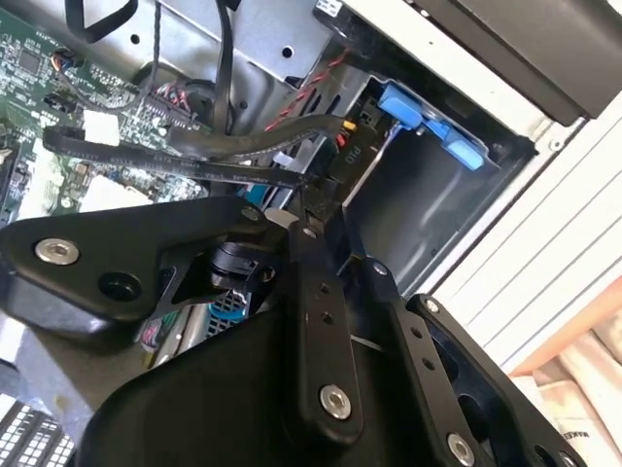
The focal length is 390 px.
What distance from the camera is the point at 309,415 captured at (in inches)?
2.37

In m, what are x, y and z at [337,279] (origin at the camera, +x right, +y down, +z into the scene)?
(0.007, 0.012, 0.098)

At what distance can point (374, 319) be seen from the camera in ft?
0.326

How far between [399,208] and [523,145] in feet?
0.282

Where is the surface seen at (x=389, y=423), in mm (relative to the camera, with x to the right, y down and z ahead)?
(15, 36, 72)

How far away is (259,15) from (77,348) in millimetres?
164

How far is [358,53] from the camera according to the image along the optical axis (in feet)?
0.520

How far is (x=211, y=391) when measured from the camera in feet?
0.212

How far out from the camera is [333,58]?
0.188 meters

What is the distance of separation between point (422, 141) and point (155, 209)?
0.611ft

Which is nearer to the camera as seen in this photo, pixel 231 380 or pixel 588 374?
pixel 231 380

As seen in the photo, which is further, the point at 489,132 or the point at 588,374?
the point at 588,374

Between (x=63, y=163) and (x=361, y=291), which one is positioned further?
(x=63, y=163)

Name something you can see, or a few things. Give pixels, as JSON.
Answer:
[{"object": "black wire connector", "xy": [327, 185]}]

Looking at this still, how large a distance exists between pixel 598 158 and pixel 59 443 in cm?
52.5

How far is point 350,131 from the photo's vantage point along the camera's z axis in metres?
0.146

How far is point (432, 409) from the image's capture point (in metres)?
0.070

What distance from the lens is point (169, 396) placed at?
0.060 metres
